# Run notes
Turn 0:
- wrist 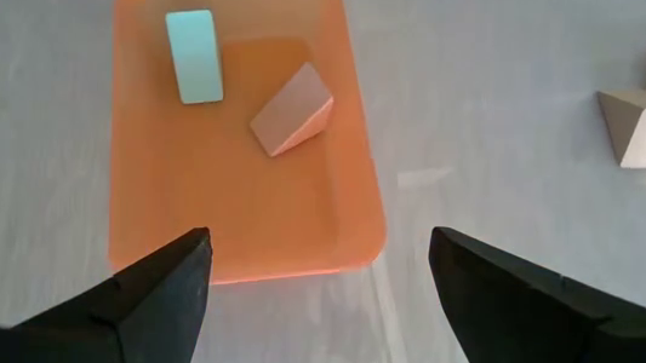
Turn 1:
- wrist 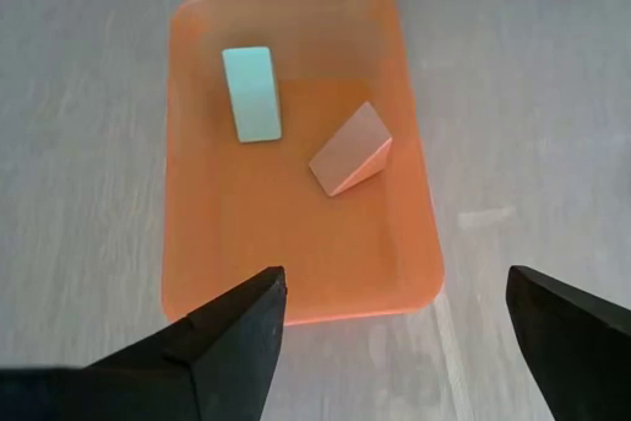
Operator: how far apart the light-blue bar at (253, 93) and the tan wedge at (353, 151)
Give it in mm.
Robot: about 74 mm
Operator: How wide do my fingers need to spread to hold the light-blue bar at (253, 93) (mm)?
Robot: about 30 mm
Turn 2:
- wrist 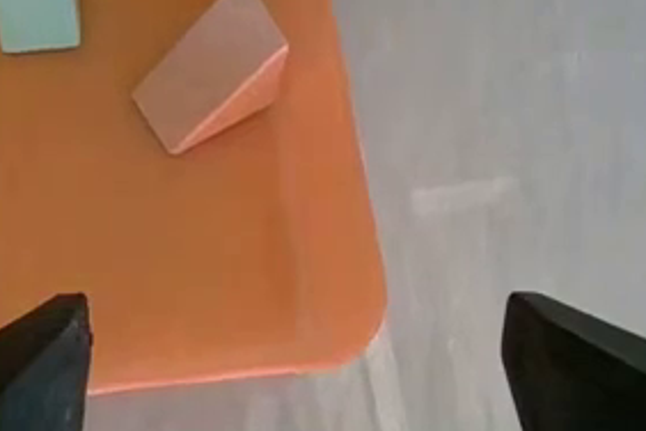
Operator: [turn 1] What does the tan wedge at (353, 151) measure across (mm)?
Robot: about 38 mm
